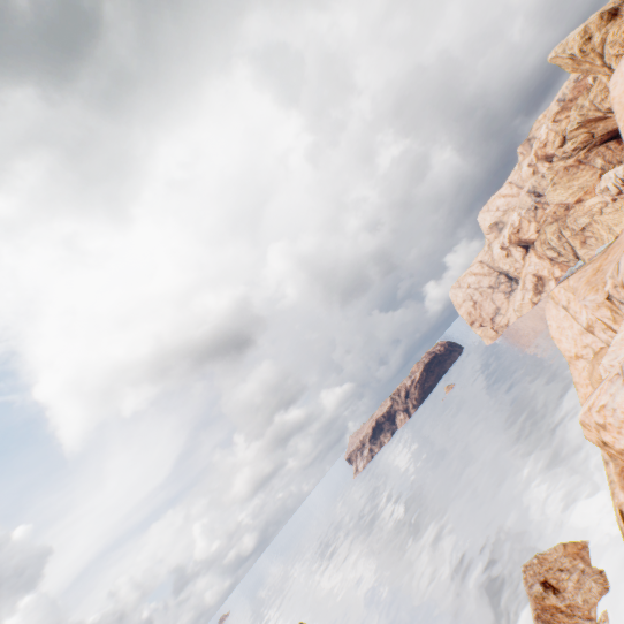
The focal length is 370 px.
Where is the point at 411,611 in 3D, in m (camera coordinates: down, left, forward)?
(47.74, -15.73, 62.96)

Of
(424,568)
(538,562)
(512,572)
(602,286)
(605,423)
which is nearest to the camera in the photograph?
(605,423)

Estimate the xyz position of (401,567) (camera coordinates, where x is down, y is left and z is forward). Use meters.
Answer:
(51.15, -17.76, 78.81)

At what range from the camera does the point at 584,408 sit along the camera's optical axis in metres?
16.2

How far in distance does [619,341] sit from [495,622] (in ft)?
135

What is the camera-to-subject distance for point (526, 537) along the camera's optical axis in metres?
51.5

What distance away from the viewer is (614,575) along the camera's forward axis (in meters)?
36.9

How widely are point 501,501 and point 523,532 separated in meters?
10.9

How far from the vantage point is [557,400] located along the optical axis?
7178 cm

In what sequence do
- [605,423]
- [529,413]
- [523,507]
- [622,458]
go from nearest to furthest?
[605,423] < [622,458] < [523,507] < [529,413]

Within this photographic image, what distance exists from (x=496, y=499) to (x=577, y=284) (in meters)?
47.5

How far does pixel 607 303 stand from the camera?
2803 cm

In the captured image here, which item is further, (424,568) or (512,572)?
(424,568)

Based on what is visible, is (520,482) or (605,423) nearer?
(605,423)

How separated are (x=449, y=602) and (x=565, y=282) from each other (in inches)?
1912

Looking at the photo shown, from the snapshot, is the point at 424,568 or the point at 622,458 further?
the point at 424,568

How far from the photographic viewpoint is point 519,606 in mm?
44040

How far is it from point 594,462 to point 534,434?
2008 centimetres

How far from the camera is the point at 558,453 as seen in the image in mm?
58969

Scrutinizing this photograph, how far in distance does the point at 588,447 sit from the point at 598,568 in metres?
19.1

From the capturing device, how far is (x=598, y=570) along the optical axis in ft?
126

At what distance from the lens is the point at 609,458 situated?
38.2 meters

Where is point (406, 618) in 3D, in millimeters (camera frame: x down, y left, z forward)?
(48614, -14916, 62688)
